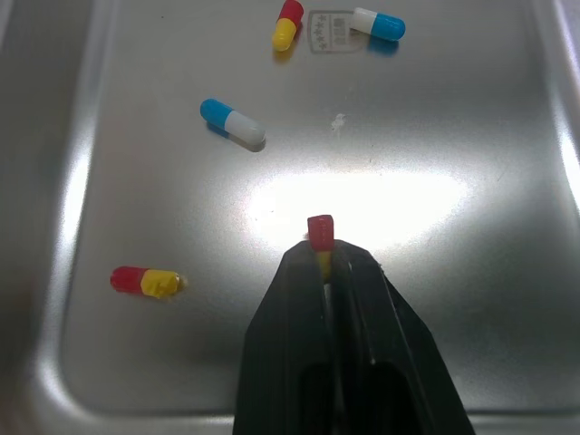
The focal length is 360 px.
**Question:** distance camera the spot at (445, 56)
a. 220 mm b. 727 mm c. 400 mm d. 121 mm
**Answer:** d. 121 mm

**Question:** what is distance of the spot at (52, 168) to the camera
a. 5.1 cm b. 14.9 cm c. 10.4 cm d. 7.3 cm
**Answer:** c. 10.4 cm

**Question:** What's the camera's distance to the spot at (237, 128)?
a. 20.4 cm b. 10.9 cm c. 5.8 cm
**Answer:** b. 10.9 cm

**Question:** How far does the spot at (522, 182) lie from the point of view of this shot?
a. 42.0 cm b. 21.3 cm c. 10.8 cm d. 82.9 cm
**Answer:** c. 10.8 cm

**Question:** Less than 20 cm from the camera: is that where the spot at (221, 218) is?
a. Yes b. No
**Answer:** a. Yes

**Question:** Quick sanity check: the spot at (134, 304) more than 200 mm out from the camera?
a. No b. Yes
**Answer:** a. No

